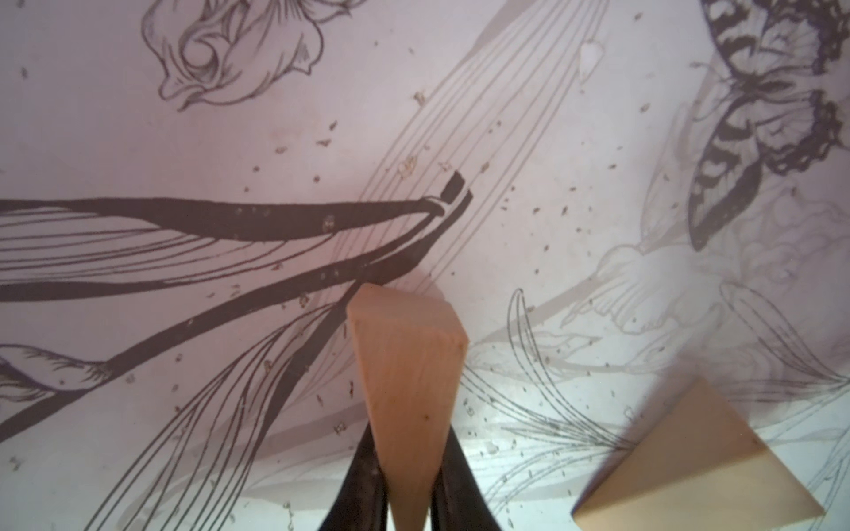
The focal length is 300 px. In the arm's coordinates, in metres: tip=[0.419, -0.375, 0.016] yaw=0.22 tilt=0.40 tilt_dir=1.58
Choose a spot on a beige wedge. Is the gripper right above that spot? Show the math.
Beige wedge: pixel (408, 368)
Spot straight below the gripper: (411, 428)
Offset right in the image: about -0.003 m
Offset up in the image: about 0.029 m
Image right, in the arm's axes = (cos(yaw), sin(yaw)) = (cos(0.22), sin(0.22)) = (0.976, 0.218)
Image up, in the arm's axes = (-sin(yaw), cos(yaw)) = (-0.218, 0.976)
Move = offset right * image right + offset up * image up = -0.003 * (0.976, 0.218) + 0.029 * (-0.218, 0.976) = (-0.009, 0.028) m
New position = tip + move = (0.419, -0.375) + (-0.009, 0.028) = (0.410, -0.347) m
Distance to move = sqrt((-0.009)^2 + 0.028^2) = 0.029 m
Lined up (within 0.02 m)? 0.029 >= 0.02, so no
